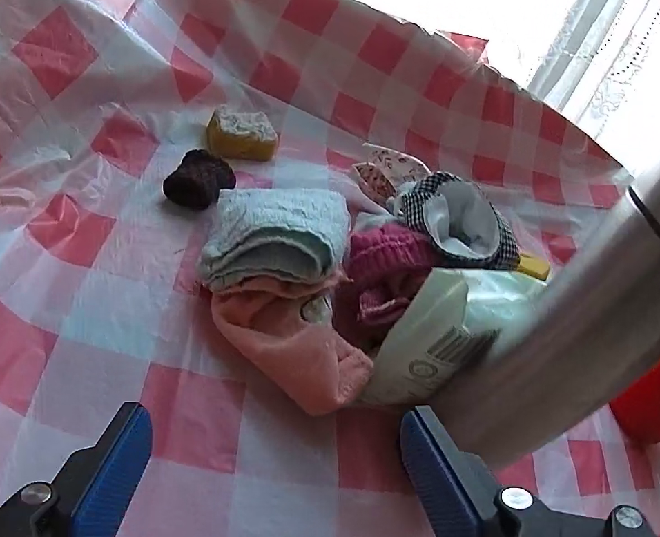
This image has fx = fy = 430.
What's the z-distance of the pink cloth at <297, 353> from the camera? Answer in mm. Depth: 225 mm.
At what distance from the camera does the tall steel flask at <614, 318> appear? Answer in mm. It's roughly 136 mm from the lens.
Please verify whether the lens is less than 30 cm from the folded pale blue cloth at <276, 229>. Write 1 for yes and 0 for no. 1
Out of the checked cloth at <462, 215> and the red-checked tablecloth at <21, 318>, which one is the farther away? Looks like the checked cloth.
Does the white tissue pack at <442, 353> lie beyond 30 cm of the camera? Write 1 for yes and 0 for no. 0
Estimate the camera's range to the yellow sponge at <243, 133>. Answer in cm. Somewhere near 38.6 cm.
